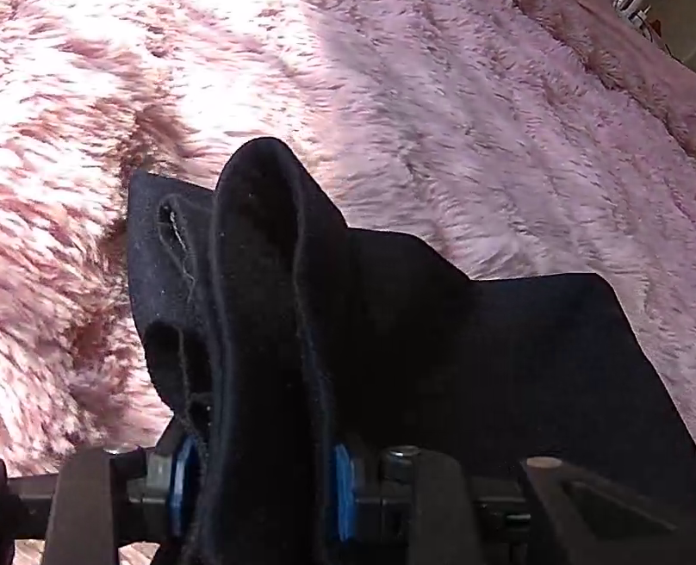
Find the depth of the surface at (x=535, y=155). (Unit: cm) I'd estimate 41.7 centimetres.
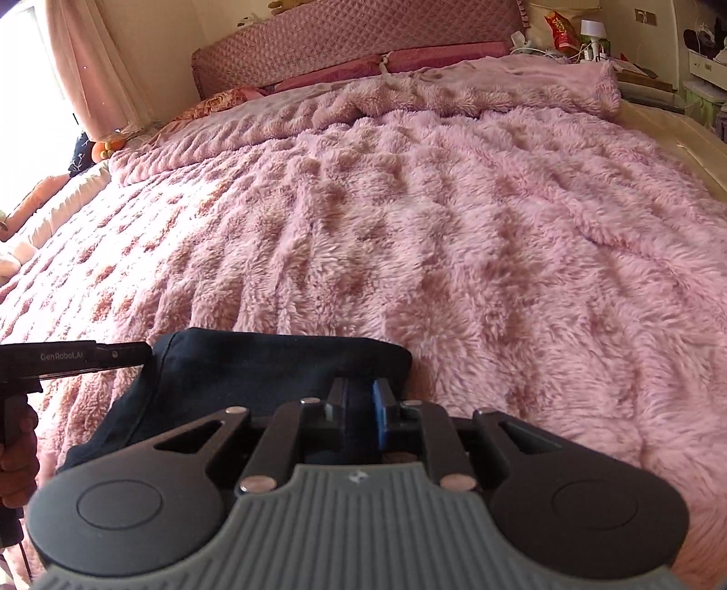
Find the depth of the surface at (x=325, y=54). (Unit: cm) I'd estimate 148.6 centimetres.
